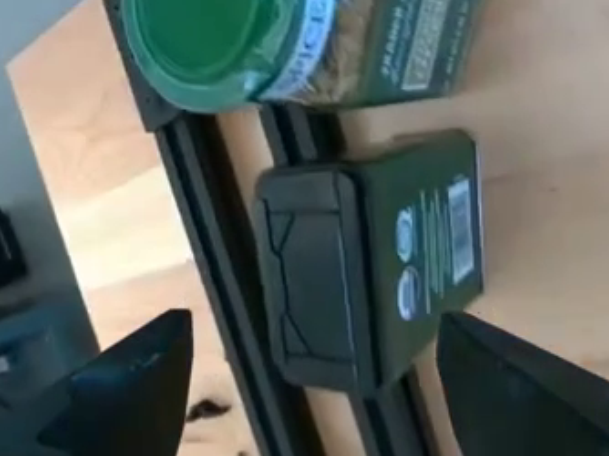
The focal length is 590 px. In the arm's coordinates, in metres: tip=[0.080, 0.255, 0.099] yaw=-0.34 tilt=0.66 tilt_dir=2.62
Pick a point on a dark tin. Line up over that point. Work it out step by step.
Dark tin: pixel (378, 261)
Where the gripper would land: (414, 276)
Error right in the image ≈ -0.004 m
Error up in the image ≈ 0.006 m
Image right, in the arm's axes = (cos(yaw), sin(yaw)) = (cos(-0.34), sin(-0.34)) = (0.943, -0.333)
Image up, in the arm's axes = (-sin(yaw), cos(yaw)) = (0.333, 0.943)
Move = error right * image right + error up * image up = -0.004 * (0.943, -0.333) + 0.006 * (0.333, 0.943) = (-0.002, 0.007) m
Target = tip + move = (0.080, 0.255) + (-0.002, 0.007) = (0.078, 0.262) m
Distance to move = sqrt((-0.002)^2 + 0.007^2) = 0.007 m
Lined up to begin with (within 0.02 m)? 0.007 < 0.02, so yes
